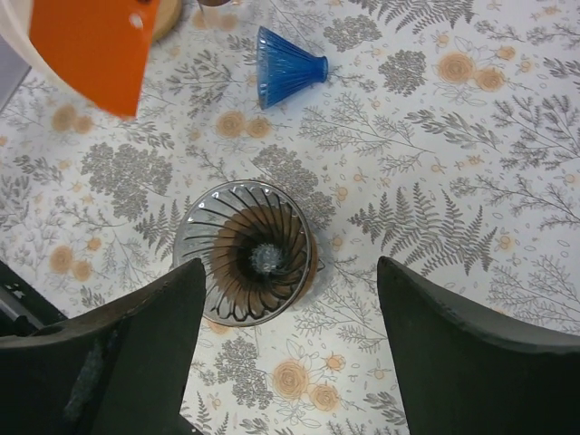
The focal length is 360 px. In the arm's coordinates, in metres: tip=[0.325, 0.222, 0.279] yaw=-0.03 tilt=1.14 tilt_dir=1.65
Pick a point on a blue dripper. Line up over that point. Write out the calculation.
Blue dripper: at (288, 68)
Where the gripper would land: (347, 296)
Error right in the picture ≈ -0.053 m
Error up in the picture ≈ 0.263 m
Picture right, in the arm's axes = (cos(yaw), sin(yaw)) = (cos(-0.03), sin(-0.03)) = (1.000, -0.030)
Picture up, in the arm's axes = (-sin(yaw), cos(yaw)) = (0.030, 1.000)
Move = error right × picture right + error up × picture up = -0.053 × (1.000, -0.030) + 0.263 × (0.030, 1.000) = (-0.045, 0.265) m
Target = tip + move = (0.325, 0.222) + (-0.045, 0.265) = (0.280, 0.487) m
Distance to move = √((-0.045)² + 0.265²) = 0.269 m
Lined up before moving (within 0.02 m)? 0.269 ≥ 0.02, so no
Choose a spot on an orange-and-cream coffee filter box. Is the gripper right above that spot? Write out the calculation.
Orange-and-cream coffee filter box: at (89, 45)
Where the gripper would land: (347, 296)
Error right in the picture ≈ -0.174 m
Error up in the picture ≈ 0.184 m
Picture right, in the arm's axes = (cos(yaw), sin(yaw)) = (cos(-0.03), sin(-0.03)) = (1.000, -0.030)
Picture up, in the arm's axes = (-sin(yaw), cos(yaw)) = (0.030, 1.000)
Move = error right × picture right + error up × picture up = -0.174 × (1.000, -0.030) + 0.184 × (0.030, 1.000) = (-0.168, 0.189) m
Target = tip + move = (0.325, 0.222) + (-0.168, 0.189) = (0.157, 0.411) m
Distance to move = √((-0.168)² + 0.189²) = 0.253 m
Lined up (within 0.02 m)? 0.253 ≥ 0.02, so no
